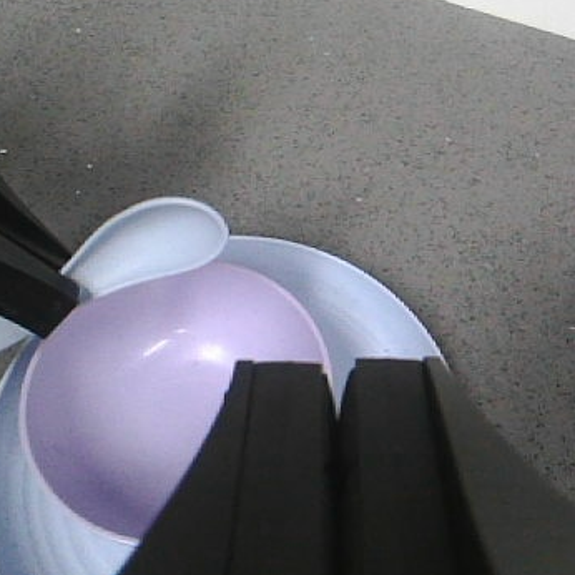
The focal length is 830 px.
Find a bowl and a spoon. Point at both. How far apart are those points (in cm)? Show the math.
Bowl: pixel (125, 384), depth ≈ 39.7 cm
Spoon: pixel (162, 236), depth ≈ 35.4 cm
Gap in the image plane ≈ 7.7 cm
Depth gap = 39.7 - 35.4 = 4.3 cm
Straight-line distance = √(gap in the image plane² + depth gap²) = √(7.7² + 4.3²) = 8.8 cm
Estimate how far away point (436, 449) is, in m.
0.096
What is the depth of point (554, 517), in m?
0.078
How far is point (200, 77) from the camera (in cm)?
57.0
